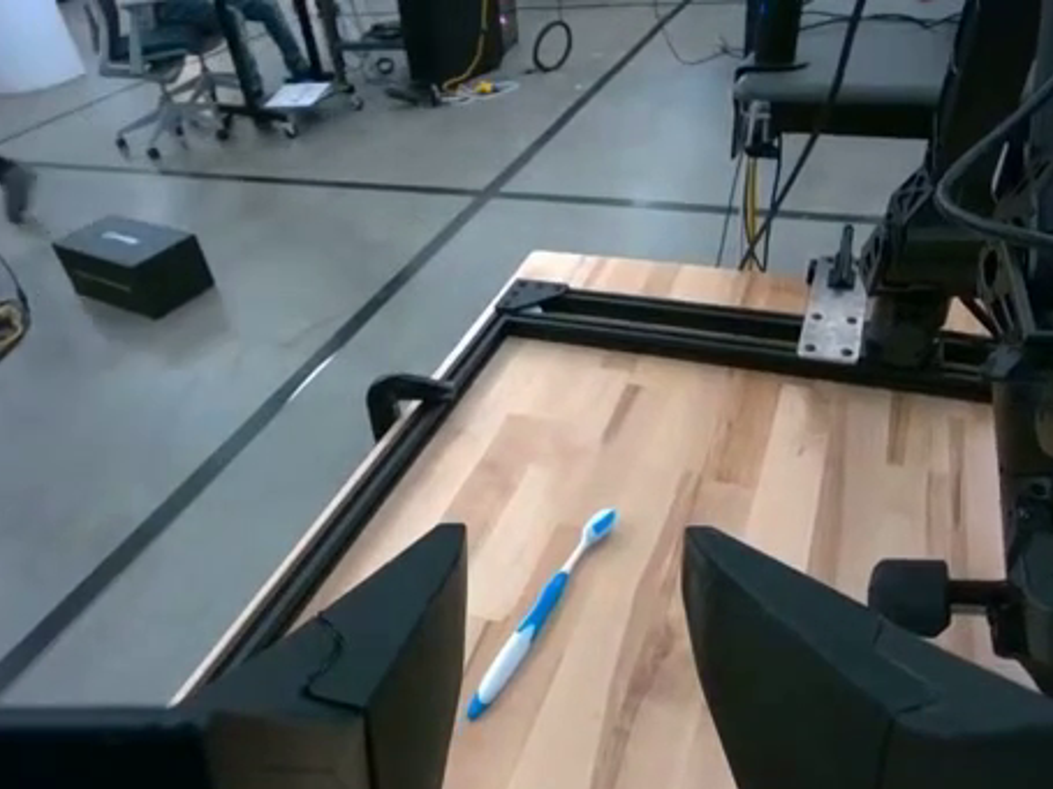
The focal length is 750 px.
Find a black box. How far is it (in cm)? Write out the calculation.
Pixel: (133, 262)
Edges: (53, 246), (210, 285)
Apparent size = sqrt((210 - 53)^2 + (285 - 246)^2) = 162 px
True size ≈ 60.8 cm
Depth = focal length * true size / apparent size = 750 * 60.8 / 162 = 281.5 cm
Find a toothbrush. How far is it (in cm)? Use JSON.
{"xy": [600, 524], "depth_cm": 53.8}
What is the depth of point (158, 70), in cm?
404.5
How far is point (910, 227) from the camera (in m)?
0.534
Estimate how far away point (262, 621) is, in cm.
50.3
